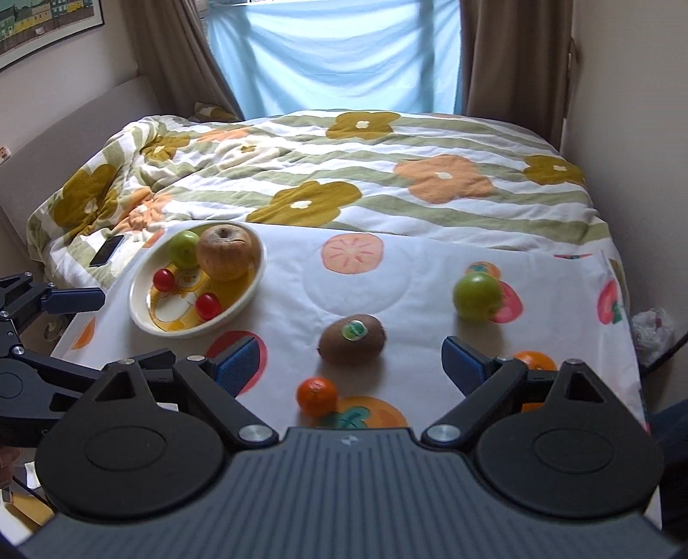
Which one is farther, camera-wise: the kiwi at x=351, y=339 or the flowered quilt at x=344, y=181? When the kiwi at x=351, y=339 and the flowered quilt at x=344, y=181 are compared by camera distance, the farther is the flowered quilt.
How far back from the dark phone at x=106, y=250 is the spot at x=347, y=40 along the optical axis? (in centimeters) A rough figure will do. Behind the dark phone at x=106, y=250, at a greater camera distance, sits the spot at x=347, y=40, by 50 cm.
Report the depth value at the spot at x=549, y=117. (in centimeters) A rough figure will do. In this image, the depth of the spot at x=549, y=117 is roughly 114 cm.
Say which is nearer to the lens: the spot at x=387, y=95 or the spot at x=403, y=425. When the spot at x=387, y=95 and the spot at x=403, y=425 are compared by distance to the camera, the closer is the spot at x=403, y=425.
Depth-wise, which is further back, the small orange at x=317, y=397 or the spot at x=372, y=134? Of the small orange at x=317, y=397 and the spot at x=372, y=134, the camera is farther from the spot at x=372, y=134.
